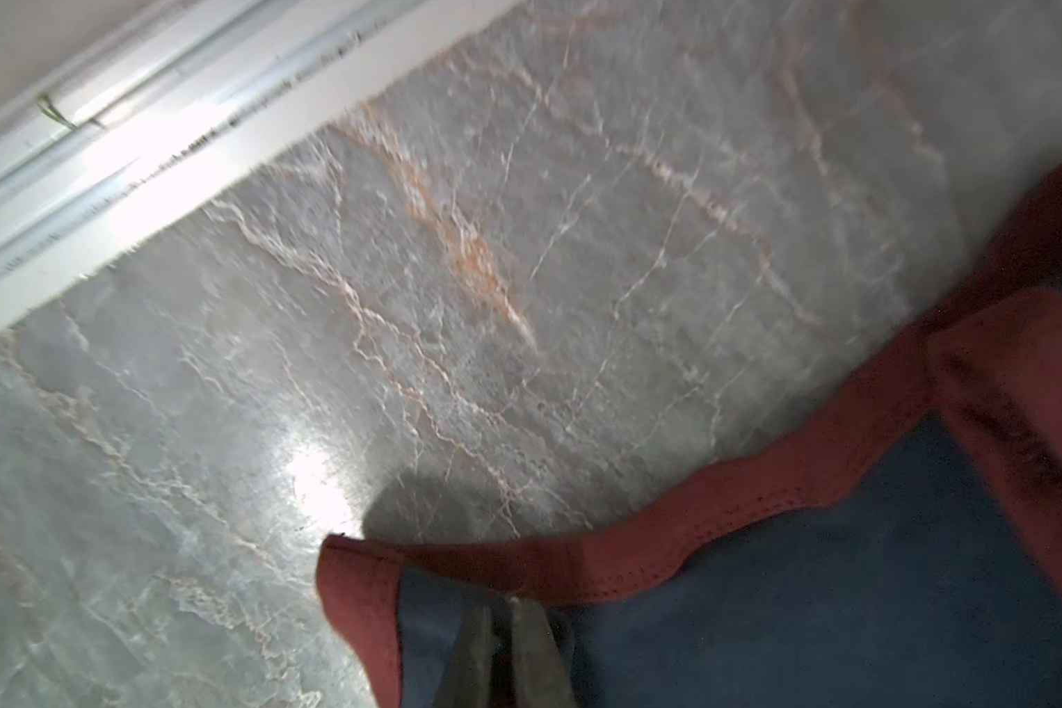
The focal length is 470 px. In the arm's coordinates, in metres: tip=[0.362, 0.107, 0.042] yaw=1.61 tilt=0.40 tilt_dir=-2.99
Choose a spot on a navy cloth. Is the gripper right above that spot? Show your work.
Navy cloth: at (859, 658)
Spot straight below the gripper: (503, 580)
Gap right in the image ≈ 0.086 m
Gap up in the image ≈ -0.013 m
Image right, in the arm's axes = (cos(yaw), sin(yaw)) = (cos(1.61), sin(1.61)) = (-0.039, 0.999)
Image up, in the arm's axes = (-sin(yaw), cos(yaw)) = (-0.999, -0.039)
Move = gap right · image right + gap up · image up = 0.086 · (-0.039, 0.999) + (-0.013) · (-0.999, -0.039) = (0.010, 0.086) m
New position = tip + move = (0.362, 0.107) + (0.010, 0.086) = (0.372, 0.193) m
Length of the move = √(0.010² + 0.086²) = 0.087 m
Lined up (within 0.02 m)? 0.087 ≥ 0.02, so no
